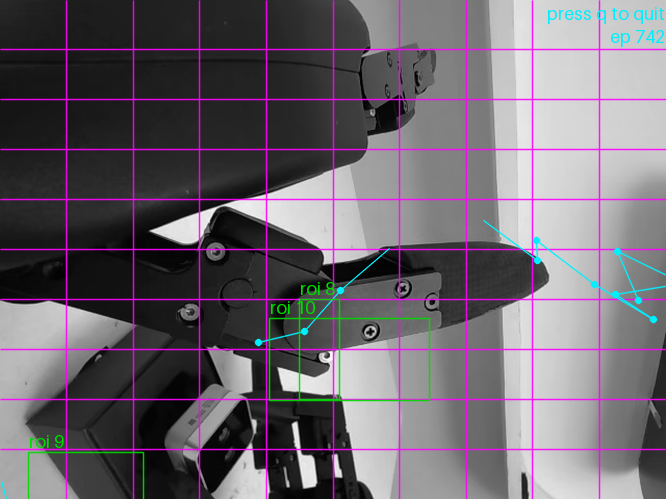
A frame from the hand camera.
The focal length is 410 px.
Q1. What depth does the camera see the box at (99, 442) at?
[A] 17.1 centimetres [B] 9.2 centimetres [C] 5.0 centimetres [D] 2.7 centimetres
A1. A

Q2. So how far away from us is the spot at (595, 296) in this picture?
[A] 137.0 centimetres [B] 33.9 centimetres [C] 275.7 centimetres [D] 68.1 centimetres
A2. D

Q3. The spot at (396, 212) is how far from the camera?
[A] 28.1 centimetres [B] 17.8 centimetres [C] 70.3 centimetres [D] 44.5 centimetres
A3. C

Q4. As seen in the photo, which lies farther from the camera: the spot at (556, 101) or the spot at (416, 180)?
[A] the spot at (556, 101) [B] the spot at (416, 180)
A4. B

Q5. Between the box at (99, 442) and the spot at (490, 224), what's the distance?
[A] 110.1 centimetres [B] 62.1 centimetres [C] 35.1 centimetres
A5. B

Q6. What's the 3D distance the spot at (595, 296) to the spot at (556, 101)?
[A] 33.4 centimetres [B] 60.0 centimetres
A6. A

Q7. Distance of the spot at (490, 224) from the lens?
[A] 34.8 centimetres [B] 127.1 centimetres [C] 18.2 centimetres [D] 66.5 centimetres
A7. D

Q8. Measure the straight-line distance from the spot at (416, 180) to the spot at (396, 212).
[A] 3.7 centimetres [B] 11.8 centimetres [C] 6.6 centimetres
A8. C

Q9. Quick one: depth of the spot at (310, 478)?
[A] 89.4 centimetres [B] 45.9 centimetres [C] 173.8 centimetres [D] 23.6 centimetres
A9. B

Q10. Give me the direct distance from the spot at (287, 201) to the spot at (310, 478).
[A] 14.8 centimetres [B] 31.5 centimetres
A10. B

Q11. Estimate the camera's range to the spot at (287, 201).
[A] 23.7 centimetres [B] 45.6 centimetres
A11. B

